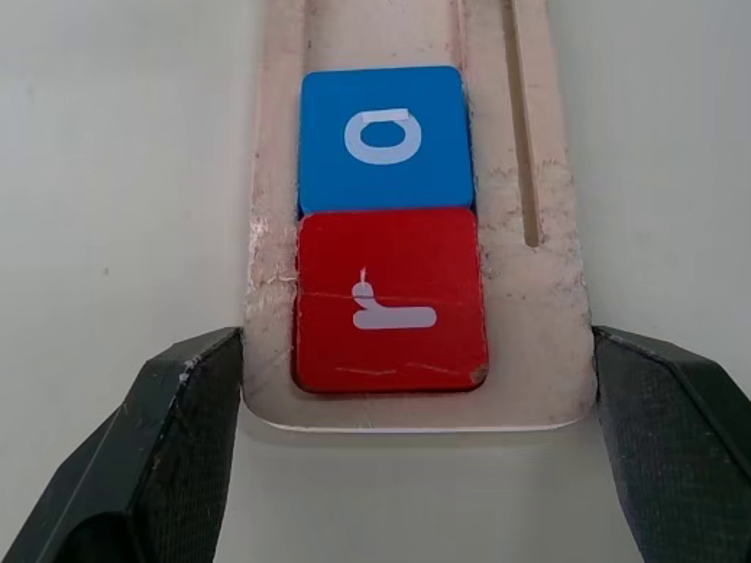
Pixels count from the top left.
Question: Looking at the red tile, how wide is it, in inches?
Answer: I'd put it at 1.2 in.

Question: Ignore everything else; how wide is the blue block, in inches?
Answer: Around 1.2 in, I'd say.

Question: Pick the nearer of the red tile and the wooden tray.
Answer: Pretty sure it's the red tile.

